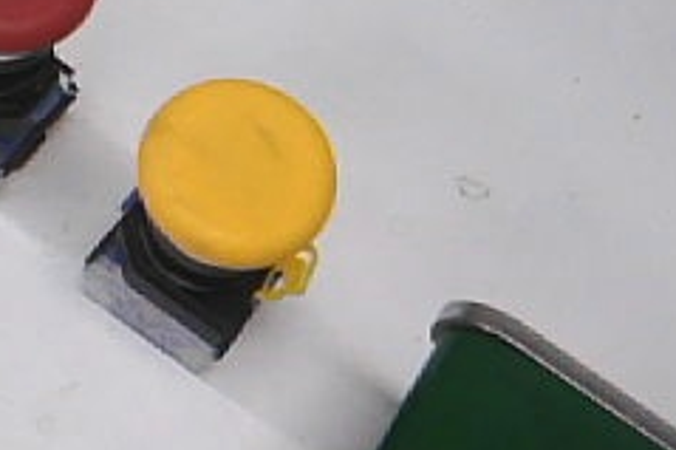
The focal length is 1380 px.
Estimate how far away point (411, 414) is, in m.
0.26
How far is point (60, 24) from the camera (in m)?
0.26
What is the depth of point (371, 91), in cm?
36.2
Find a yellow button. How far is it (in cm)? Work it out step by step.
Pixel: (236, 159)
Opposite edges: (140, 175), (335, 175)
Size in the image = 335 − 140 = 195 px
Actual size ≈ 3.7 cm
Distance from the camera = focal length × actual size ÷ size in the image = 1380 × 3.7 ÷ 195 = 26.2 cm
